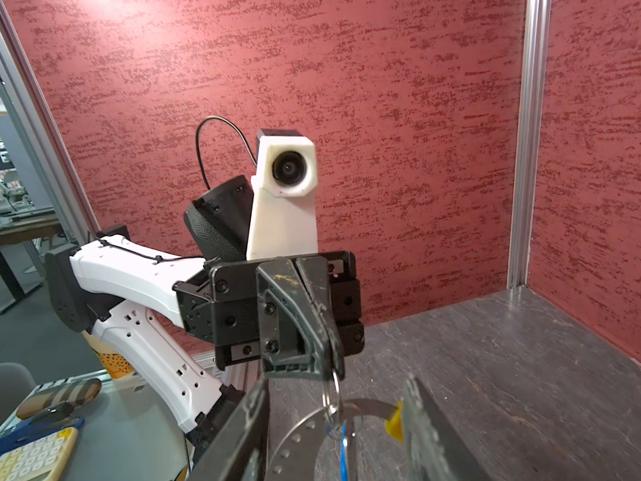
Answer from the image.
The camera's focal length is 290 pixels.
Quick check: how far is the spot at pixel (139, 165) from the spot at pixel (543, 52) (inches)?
35.3 inches
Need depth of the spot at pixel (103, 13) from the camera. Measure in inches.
20.5 inches
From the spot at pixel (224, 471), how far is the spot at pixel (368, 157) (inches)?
26.0 inches
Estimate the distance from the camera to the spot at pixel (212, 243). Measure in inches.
10.8 inches
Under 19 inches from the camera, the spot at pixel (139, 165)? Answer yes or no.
no
